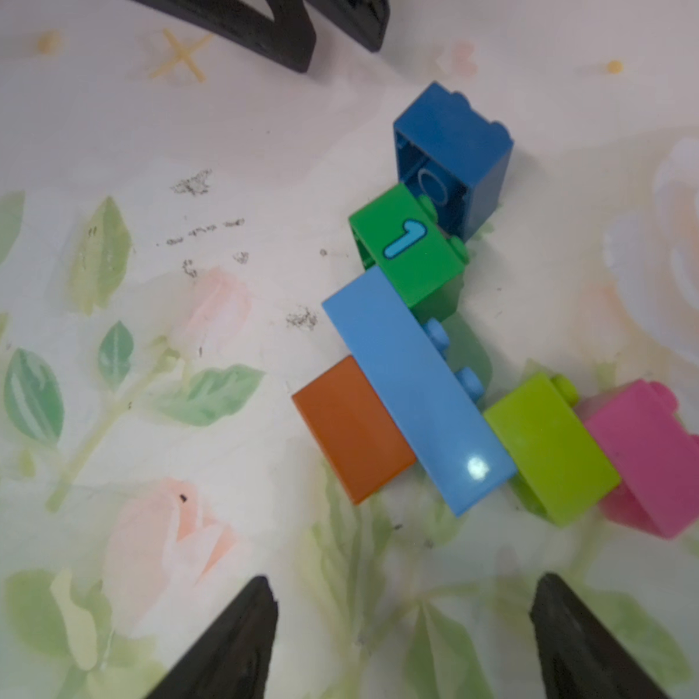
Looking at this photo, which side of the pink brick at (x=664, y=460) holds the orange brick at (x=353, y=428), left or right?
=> Left.
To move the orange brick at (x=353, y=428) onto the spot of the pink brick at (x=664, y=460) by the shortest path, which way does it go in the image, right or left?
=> Right.
